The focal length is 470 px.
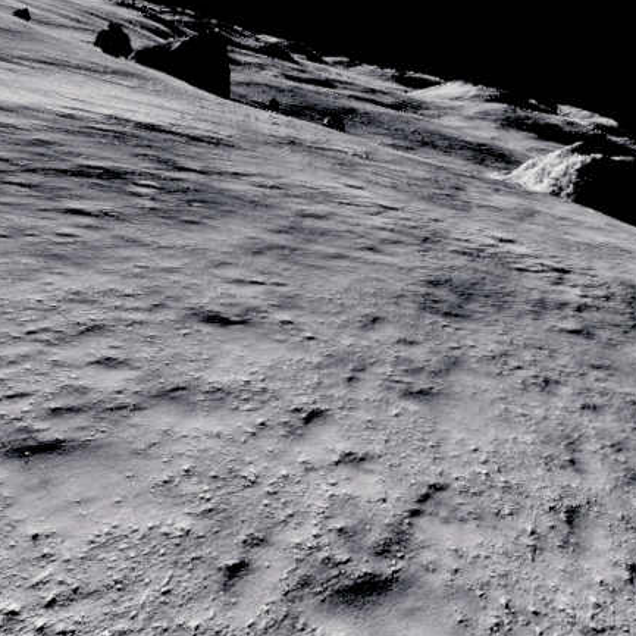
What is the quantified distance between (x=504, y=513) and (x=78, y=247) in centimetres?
1026

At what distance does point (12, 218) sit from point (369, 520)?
10.9 metres

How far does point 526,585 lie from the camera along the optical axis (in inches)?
218

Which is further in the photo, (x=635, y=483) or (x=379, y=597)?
(x=635, y=483)

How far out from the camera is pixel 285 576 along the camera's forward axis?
5208 millimetres

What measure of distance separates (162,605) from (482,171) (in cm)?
7942

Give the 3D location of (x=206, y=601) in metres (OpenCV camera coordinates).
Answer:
(-1.05, 2.75, 4.87)

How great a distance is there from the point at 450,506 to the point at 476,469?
101cm

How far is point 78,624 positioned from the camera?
4.55 m

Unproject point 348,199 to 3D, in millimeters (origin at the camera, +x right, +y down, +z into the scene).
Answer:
(1462, -5357, 20826)

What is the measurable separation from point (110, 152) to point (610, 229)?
93.2 ft

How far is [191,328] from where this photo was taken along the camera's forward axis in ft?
30.3

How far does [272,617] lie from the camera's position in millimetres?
4819

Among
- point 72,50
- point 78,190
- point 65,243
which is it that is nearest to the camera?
point 65,243

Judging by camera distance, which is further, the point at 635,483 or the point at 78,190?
the point at 78,190

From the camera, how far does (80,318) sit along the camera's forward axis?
883 centimetres

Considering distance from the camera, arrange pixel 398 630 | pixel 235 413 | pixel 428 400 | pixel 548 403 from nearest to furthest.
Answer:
pixel 398 630 < pixel 235 413 < pixel 428 400 < pixel 548 403

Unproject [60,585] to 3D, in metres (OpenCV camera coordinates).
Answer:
(-2.36, 2.48, 4.83)

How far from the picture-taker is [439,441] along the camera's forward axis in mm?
7608

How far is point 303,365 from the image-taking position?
885 cm

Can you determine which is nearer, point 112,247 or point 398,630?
point 398,630

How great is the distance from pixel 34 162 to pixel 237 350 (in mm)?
11490

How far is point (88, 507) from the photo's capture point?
5587mm
